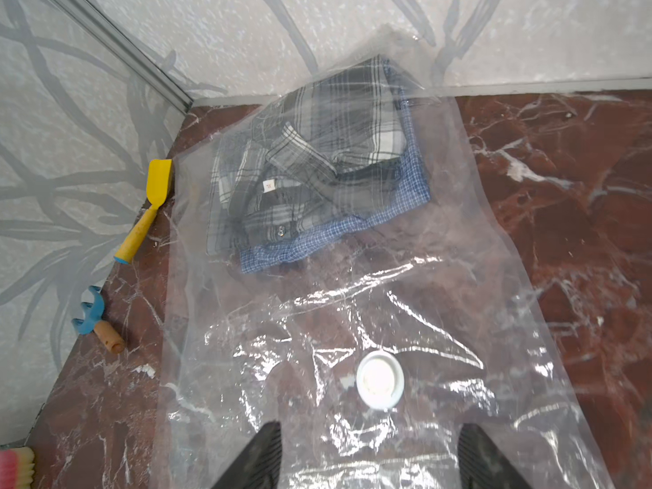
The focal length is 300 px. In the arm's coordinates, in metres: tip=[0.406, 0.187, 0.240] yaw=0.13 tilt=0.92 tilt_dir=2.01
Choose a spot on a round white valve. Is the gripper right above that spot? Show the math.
Round white valve: at (381, 372)
Where the gripper would land: (458, 410)
Offset right in the image ≈ -0.077 m
Offset up in the image ≈ 0.033 m
Image right, in the arm's axes = (cos(yaw), sin(yaw)) = (cos(0.13), sin(0.13)) = (0.992, 0.130)
Image up, in the arm's axes = (-sin(yaw), cos(yaw)) = (-0.130, 0.992)
Move = offset right · image right + offset up · image up = -0.077 · (0.992, 0.130) + 0.033 · (-0.130, 0.992) = (-0.081, 0.023) m
Target = tip + move = (0.406, 0.187) + (-0.081, 0.023) = (0.325, 0.210) m
Length of the move = √((-0.081)² + 0.023²) = 0.084 m
Lined up (within 0.02 m)? 0.084 ≥ 0.02, so no
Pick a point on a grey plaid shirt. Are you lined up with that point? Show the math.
Grey plaid shirt: at (304, 169)
Where the gripper would land: (458, 410)
Offset right in the image ≈ -0.170 m
Offset up in the image ≈ 0.279 m
Image right, in the arm's axes = (cos(yaw), sin(yaw)) = (cos(0.13), sin(0.13)) = (0.992, 0.130)
Image up, in the arm's axes = (-sin(yaw), cos(yaw)) = (-0.130, 0.992)
Move = offset right · image right + offset up · image up = -0.170 · (0.992, 0.130) + 0.279 · (-0.130, 0.992) = (-0.205, 0.255) m
Target = tip + move = (0.406, 0.187) + (-0.205, 0.255) = (0.201, 0.442) m
Length of the move = √((-0.205)² + 0.255²) = 0.327 m
Lined up (within 0.02 m)? 0.327 ≥ 0.02, so no
